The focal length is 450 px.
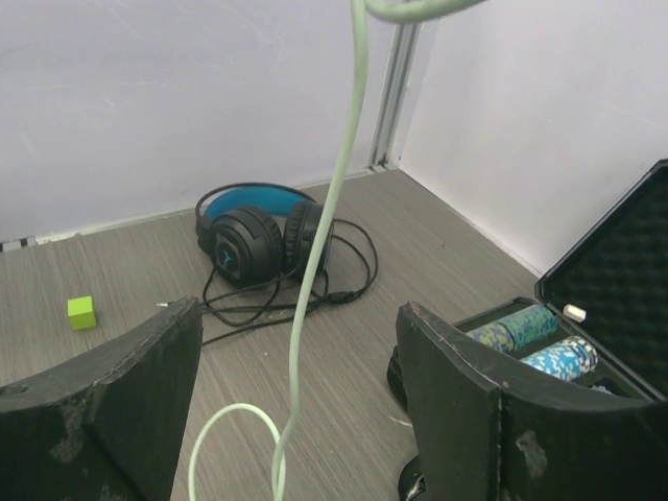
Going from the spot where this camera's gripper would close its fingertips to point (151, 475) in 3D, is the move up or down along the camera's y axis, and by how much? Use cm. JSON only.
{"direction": "down", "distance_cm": 3.1}

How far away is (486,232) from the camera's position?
74.7 cm

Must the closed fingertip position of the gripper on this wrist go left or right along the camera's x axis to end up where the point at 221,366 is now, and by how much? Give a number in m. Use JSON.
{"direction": "left", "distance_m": 0.108}

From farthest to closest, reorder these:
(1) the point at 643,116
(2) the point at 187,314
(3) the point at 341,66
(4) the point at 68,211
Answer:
(3) the point at 341,66
(4) the point at 68,211
(1) the point at 643,116
(2) the point at 187,314

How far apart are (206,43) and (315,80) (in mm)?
200

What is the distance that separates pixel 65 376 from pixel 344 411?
1.329ft

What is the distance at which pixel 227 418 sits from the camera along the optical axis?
1.412 feet

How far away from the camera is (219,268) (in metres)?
0.55

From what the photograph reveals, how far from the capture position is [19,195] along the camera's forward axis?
2.010ft

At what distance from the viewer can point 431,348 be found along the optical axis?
0.11 metres

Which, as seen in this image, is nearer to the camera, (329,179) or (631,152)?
(631,152)

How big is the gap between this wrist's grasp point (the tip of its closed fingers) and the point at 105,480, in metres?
0.08

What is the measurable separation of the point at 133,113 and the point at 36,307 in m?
0.30

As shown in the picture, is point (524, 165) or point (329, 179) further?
point (329, 179)

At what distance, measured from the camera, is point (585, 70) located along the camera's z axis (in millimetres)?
586

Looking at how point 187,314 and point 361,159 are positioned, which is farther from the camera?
point 361,159

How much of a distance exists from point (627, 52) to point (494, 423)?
62.1 cm

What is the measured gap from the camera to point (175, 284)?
55.9cm

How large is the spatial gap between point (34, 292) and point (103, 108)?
26.7 cm

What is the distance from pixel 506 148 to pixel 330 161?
0.33 m

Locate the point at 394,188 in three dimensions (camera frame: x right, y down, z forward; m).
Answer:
(0.106, -0.111, 0.820)

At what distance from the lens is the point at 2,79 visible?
525mm

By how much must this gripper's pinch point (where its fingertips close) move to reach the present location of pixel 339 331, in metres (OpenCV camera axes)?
(0.018, 0.076, 0.389)

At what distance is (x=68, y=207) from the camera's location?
0.66 m

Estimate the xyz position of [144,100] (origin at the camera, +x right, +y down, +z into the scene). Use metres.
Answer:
(-0.271, -0.215, 0.631)

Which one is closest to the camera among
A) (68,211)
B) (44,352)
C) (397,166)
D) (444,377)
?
(444,377)

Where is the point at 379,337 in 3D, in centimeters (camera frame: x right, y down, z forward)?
(5.3, 10.3, 53.9)
